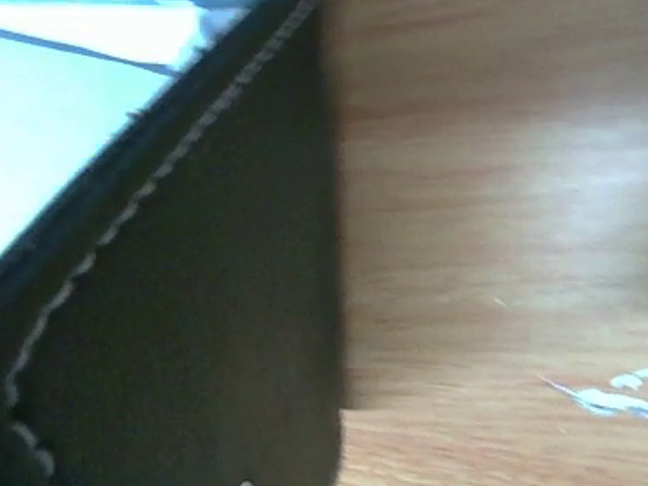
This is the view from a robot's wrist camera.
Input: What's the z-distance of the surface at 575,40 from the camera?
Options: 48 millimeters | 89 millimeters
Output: 89 millimeters
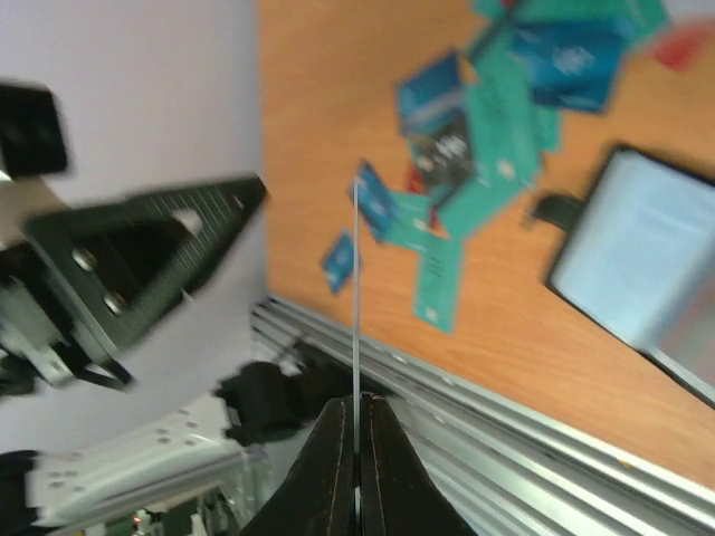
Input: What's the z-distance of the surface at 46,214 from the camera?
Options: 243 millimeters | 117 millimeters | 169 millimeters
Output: 169 millimeters
